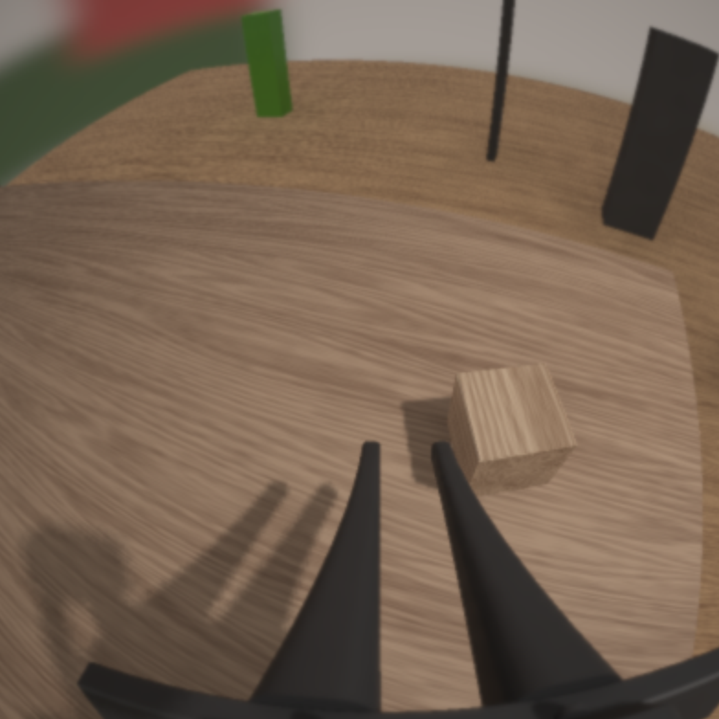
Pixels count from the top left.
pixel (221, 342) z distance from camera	32 centimetres
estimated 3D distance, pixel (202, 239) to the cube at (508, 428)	35 centimetres
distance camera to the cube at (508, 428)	20 centimetres
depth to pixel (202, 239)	41 centimetres
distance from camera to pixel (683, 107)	111 centimetres
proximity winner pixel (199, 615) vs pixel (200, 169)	Pixel (199, 615)
